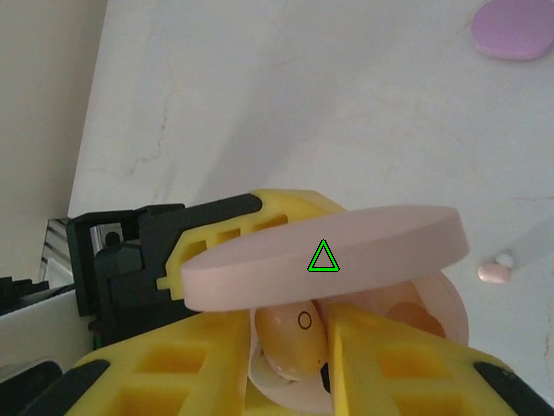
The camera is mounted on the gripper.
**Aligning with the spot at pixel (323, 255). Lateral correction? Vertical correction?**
You'd go 6 mm to the right and 34 mm up.

